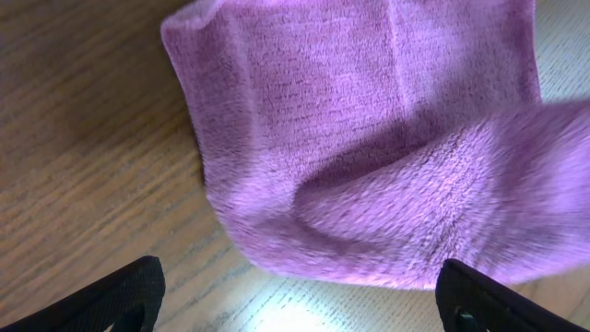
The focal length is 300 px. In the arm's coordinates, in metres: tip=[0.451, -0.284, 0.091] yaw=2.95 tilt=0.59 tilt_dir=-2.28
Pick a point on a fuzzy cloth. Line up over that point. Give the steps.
Fuzzy cloth: pixel (348, 141)
Going straight down, the gripper lands at: (247, 227)
Offset right in the picture: about 0.068 m
Offset up in the picture: about 0.056 m
Picture right, in the arm's axes = (cos(yaw), sin(yaw)) = (cos(2.95), sin(2.95)) = (-0.982, 0.190)
Picture up, in the arm's axes = (-sin(yaw), cos(yaw)) = (-0.190, -0.982)
Move = offset right * picture right + offset up * picture up = 0.068 * (-0.982, 0.190) + 0.056 * (-0.190, -0.982) = (-0.077, -0.042) m
Goal = tip + move = (0.451, -0.284) + (-0.077, -0.042) = (0.374, -0.326) m
Distance to move = sqrt((-0.077)^2 + (-0.042)^2) = 0.088 m
Already lined up (within 0.02 m)? 0.088 >= 0.02, so no
